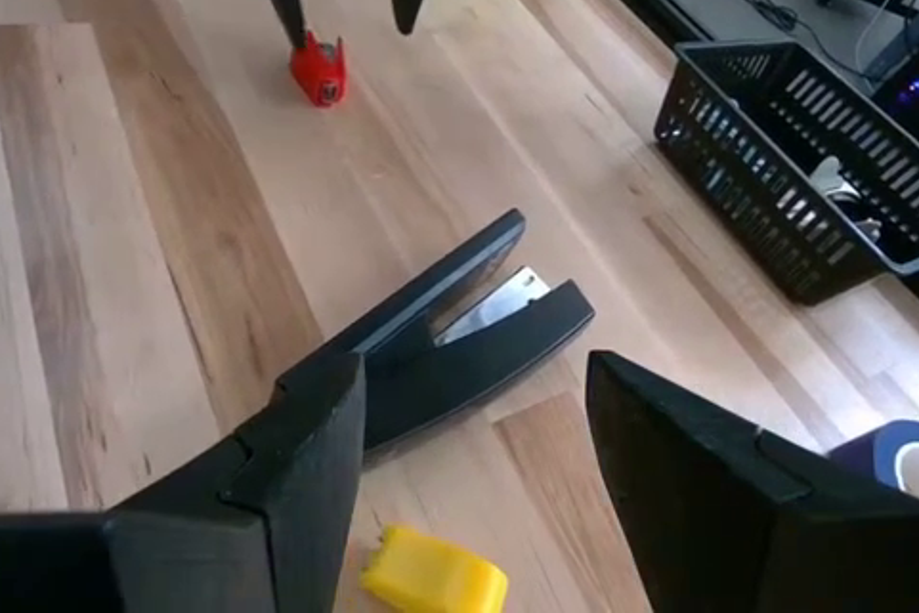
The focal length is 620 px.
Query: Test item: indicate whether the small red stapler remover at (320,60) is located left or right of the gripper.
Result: left
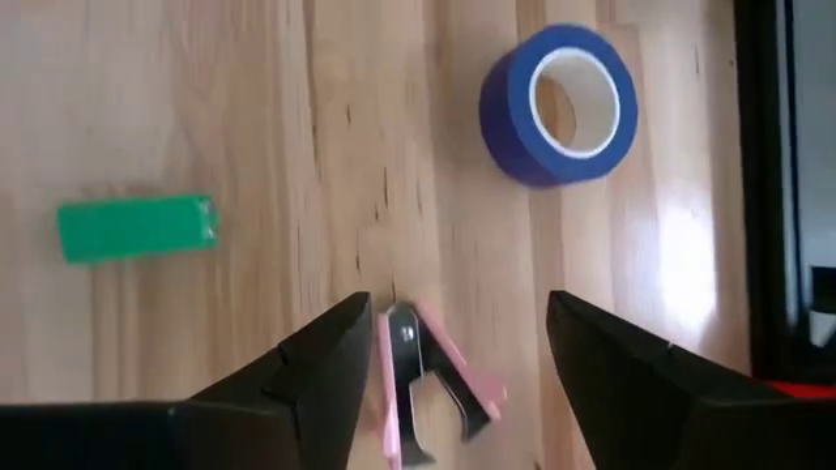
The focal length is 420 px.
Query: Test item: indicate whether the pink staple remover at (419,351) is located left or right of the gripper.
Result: left
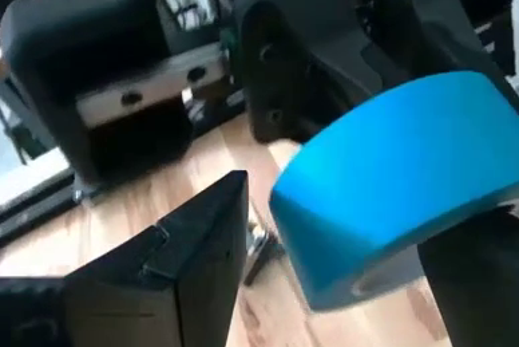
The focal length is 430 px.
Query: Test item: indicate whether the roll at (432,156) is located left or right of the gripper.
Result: right
